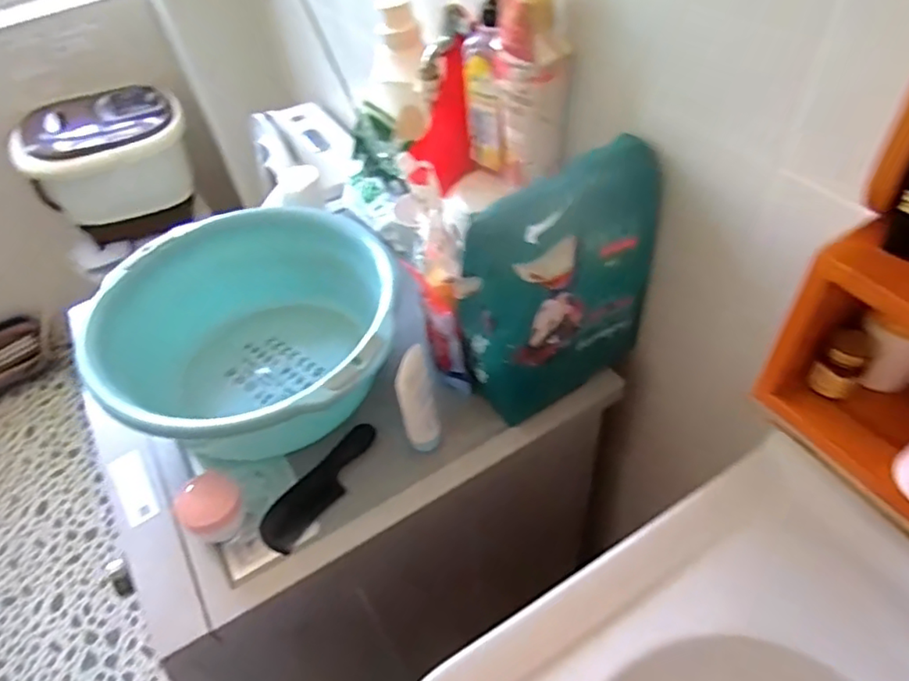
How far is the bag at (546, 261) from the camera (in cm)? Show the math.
Opposite edges: (639, 138), (512, 425)
Physical size: about 35.2 cm
Apparent size = sqrt((639 - 512)^2 + (425 - 138)^2) = 314 px
Focal length: about 620 px
Depth = focal length * physical size / apparent size = 620 * 35.2 / 314 = 69.5 cm
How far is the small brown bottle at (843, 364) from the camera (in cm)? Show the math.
Opposite edges: (864, 332), (820, 395)
Physical size: about 5.4 cm
Apparent size = sqrt((864 - 820)^2 + (395 - 332)^2) = 77 px
Depth = focal length * physical size / apparent size = 620 * 5.4 / 77 = 43.5 cm
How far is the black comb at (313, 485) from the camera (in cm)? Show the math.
Opposite edges: (375, 428), (265, 545)
Physical size: about 18.7 cm
Apparent size = sqrt((375 - 265)^2 + (545 - 428)^2) = 161 px
Depth = focal length * physical size / apparent size = 620 * 18.7 / 161 = 72.0 cm
